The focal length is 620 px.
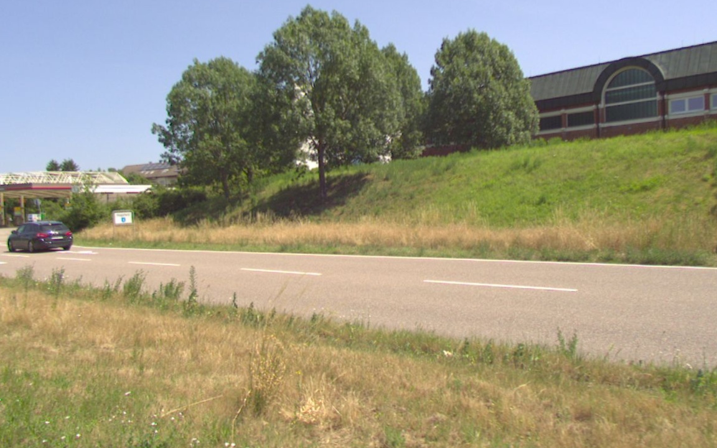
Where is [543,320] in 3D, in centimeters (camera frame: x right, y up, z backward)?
(232, -117, -785)

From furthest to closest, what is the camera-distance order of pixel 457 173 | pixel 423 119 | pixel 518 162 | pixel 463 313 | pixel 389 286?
pixel 423 119 → pixel 457 173 → pixel 518 162 → pixel 389 286 → pixel 463 313

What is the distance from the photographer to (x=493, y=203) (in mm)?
26328

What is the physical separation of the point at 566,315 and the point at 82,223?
4680 cm

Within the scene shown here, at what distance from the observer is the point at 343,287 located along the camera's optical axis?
479 inches

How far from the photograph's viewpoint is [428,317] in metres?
8.75

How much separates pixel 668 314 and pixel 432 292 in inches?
159

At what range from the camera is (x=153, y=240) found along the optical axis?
30.2 meters

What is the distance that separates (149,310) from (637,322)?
257 inches

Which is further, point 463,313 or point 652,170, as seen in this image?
point 652,170

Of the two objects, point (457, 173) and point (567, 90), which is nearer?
point (457, 173)

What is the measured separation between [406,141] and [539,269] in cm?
3524

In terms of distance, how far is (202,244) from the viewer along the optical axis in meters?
26.7

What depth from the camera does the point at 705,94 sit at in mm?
38262

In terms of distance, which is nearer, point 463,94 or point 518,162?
point 518,162

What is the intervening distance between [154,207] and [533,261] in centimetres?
4261

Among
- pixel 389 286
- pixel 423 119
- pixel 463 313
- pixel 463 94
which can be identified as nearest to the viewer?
pixel 463 313

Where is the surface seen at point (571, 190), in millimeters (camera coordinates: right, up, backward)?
(8463, 1328, -24958)

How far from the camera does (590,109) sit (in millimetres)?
43452

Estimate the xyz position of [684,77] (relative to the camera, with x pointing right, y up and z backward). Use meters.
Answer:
(20.17, 8.84, -38.87)

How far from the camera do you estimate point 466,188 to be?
96.3ft

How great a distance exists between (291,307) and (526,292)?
392 centimetres

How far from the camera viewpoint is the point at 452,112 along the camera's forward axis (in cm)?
3796
